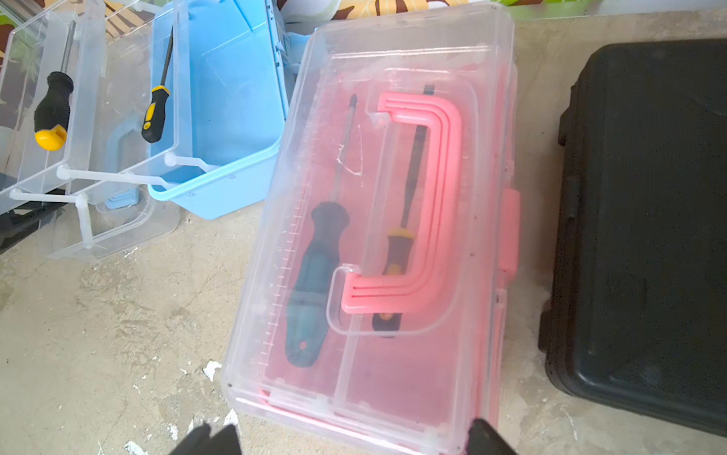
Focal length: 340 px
Measured from the camera, is point 460,425 farther than point 638,162? Return JSON. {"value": false}
I'm trying to figure out how much farther back point 219,39 is than point 646,0. Any idea, in centimetres? Round it. Return JSON. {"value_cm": 10}
I want to know how far point 677,321 is from the camera. Use centimetres. Round it. Return JSON. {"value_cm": 20}
Which is closer to where the photo was taken from, point 591,440 or point 70,155? Return JSON. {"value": "point 591,440"}
If you measured straight from point 677,321 to point 591,440 with a ruler, what would you get, in centimetres? Round it. Return JSON. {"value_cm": 9}
